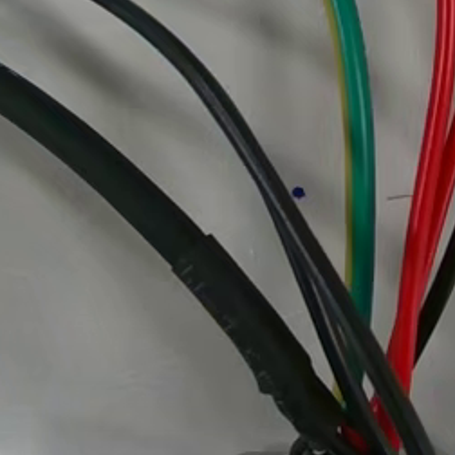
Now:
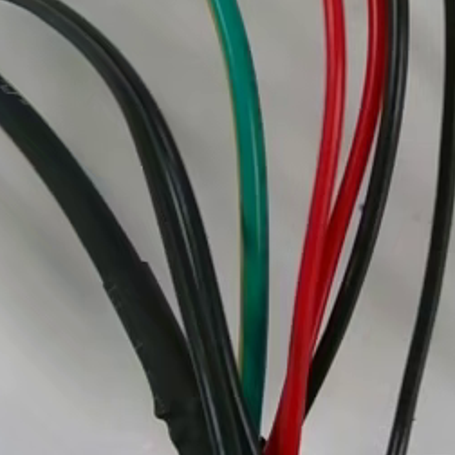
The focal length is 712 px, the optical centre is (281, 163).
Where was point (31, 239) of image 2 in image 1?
out of view
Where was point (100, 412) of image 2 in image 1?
out of view
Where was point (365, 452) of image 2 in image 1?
out of view
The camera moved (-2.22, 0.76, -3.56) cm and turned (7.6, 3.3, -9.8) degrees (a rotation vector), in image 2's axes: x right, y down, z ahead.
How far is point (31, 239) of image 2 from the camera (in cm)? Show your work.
Same point in image 1: out of view, so can't triangulate
Depth ≈ 13.8 cm
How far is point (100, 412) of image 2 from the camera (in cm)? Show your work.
Same point in image 1: out of view, so can't triangulate
Depth ≈ 13.9 cm
